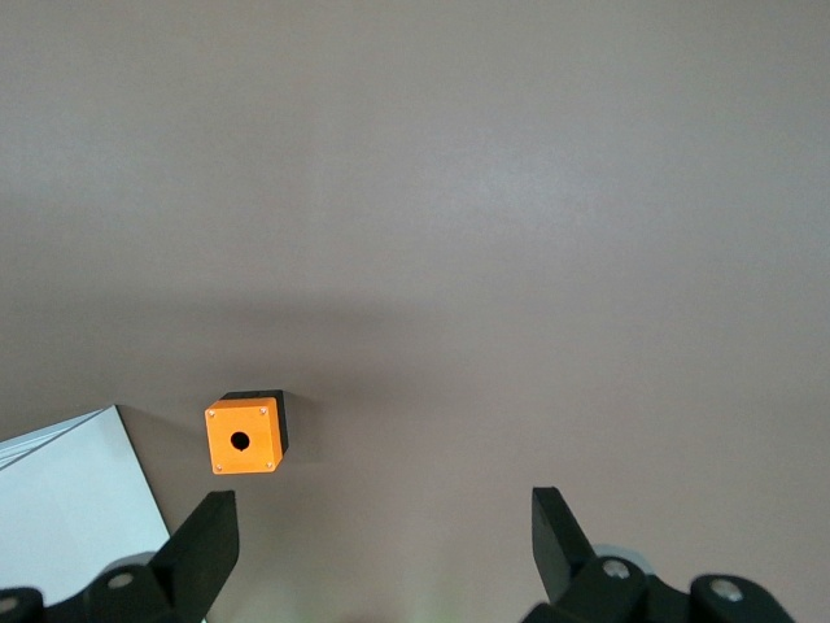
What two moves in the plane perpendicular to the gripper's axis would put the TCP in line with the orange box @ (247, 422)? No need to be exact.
Left 177 mm, then down 107 mm.
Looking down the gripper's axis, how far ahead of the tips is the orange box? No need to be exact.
Approximately 388 mm.
